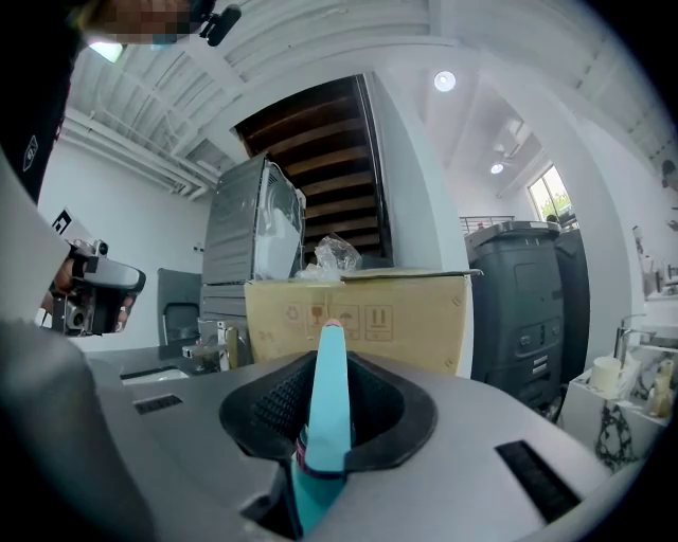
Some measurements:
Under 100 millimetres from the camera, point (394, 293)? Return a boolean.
false
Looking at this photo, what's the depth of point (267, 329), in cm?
Point (267, 329) has a depth from the camera of 37.2 centimetres.
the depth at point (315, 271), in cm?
In camera coordinates, point (315, 271) has a depth of 45.7 centimetres.
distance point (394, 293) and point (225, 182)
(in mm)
The 3D distance between point (394, 293) and point (225, 182) comes to 1291 millimetres.
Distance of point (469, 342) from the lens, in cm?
The distance between the lens and point (469, 342) is 38.9 centimetres.
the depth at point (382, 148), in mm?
Point (382, 148) lies at roughly 1523 millimetres from the camera.
